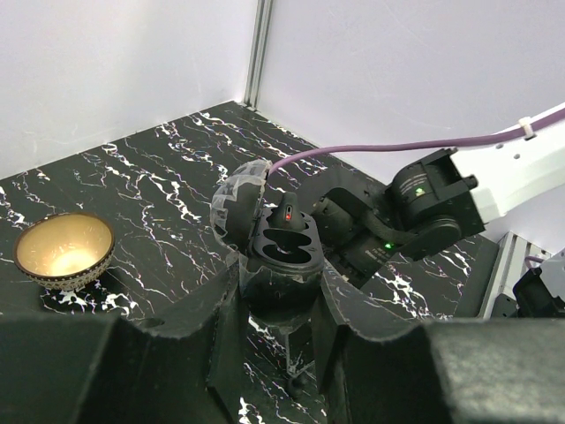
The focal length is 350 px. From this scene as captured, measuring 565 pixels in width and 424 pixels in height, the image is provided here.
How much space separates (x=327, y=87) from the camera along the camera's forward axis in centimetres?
83.5

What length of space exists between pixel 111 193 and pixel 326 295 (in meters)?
0.587

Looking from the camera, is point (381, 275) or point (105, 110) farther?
point (105, 110)

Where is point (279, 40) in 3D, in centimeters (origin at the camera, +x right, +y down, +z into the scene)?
(-1.1, -43.4, 85.0)

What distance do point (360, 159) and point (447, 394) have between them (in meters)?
0.865

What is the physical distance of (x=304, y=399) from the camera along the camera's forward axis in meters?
0.409

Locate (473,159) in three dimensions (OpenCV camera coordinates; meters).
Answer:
(0.168, -0.049, 0.302)

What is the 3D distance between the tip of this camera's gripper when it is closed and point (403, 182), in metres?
0.224

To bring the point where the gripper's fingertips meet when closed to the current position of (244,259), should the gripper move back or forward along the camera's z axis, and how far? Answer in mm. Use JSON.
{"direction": "back", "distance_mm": 47}

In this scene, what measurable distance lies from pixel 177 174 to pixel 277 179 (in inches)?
7.82

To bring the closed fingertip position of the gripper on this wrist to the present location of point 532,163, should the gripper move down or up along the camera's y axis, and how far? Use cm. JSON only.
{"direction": "up", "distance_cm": 6.1}

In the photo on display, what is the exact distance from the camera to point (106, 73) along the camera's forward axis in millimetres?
616

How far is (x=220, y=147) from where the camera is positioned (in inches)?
29.86

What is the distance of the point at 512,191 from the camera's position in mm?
287

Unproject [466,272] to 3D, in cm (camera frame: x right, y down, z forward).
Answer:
(33.5, 10.5, 62.7)

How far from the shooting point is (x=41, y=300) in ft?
1.410

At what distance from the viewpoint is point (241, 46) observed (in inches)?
33.76

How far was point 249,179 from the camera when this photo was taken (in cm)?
9.8

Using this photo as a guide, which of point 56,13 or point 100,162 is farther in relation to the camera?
point 100,162

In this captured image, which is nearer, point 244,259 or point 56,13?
point 244,259

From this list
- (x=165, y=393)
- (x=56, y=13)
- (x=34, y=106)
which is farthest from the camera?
(x=34, y=106)

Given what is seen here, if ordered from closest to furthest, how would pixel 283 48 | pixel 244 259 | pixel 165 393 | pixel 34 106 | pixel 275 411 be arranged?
1. pixel 165 393
2. pixel 244 259
3. pixel 275 411
4. pixel 34 106
5. pixel 283 48

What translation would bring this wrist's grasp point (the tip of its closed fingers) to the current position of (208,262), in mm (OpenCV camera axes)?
(-113, 53, 377)

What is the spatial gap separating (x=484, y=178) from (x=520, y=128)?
0.053 m

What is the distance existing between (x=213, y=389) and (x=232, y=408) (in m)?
0.028

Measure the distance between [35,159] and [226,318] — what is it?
67.4 centimetres

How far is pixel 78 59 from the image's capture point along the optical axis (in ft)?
1.847
